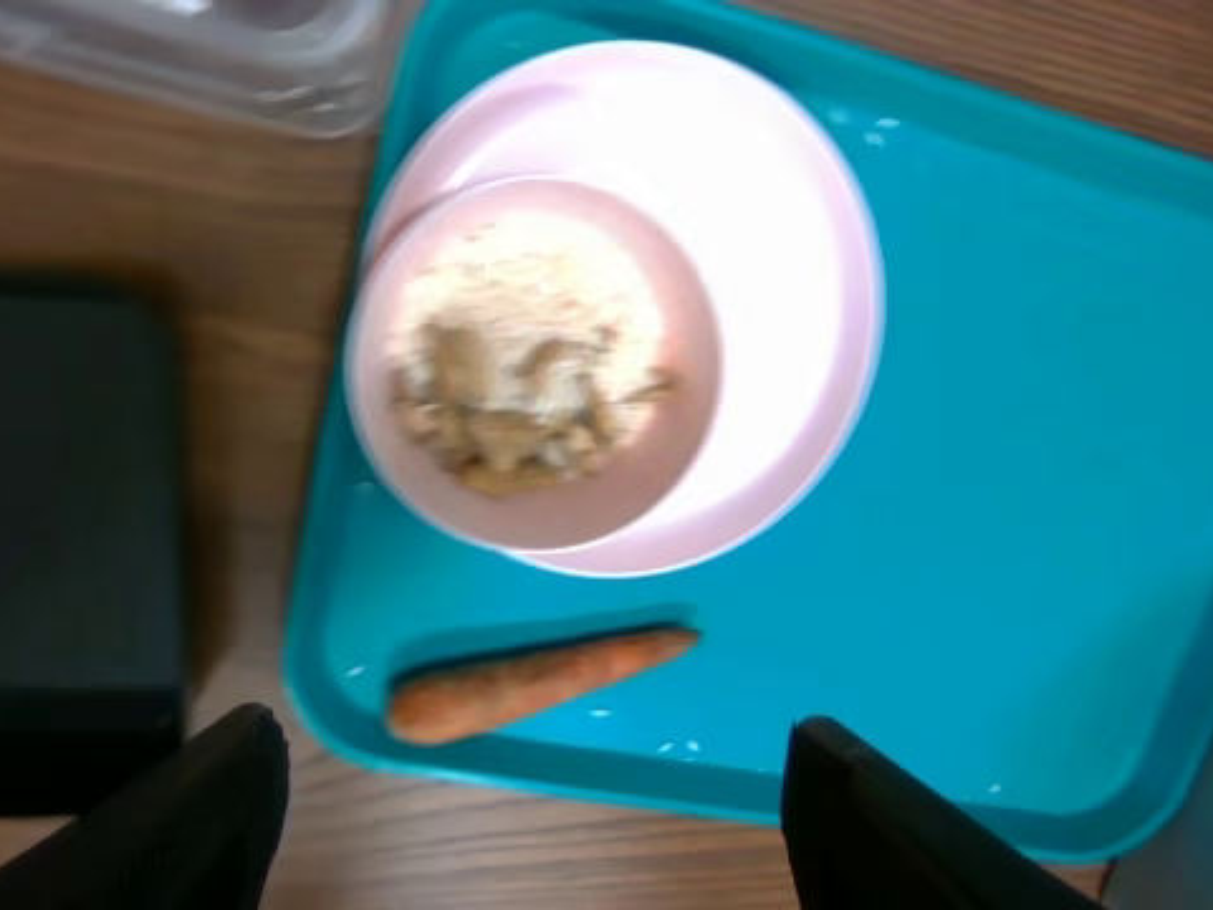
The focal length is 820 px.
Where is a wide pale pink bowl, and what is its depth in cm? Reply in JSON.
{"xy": [567, 516], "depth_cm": 28.5}
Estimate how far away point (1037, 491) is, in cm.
34.9
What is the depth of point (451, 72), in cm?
28.1
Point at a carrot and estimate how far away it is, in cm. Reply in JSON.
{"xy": [453, 703], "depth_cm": 31.4}
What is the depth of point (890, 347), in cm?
32.6
